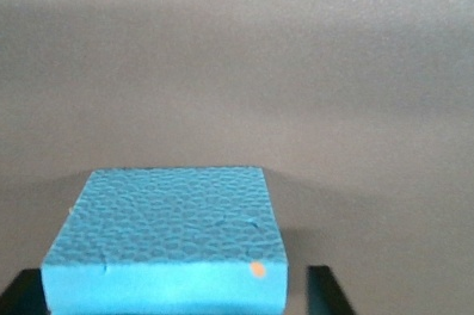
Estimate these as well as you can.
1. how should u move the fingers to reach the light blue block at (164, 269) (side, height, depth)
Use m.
left: 0.000 m, up: 0.028 m, back: 0.053 m
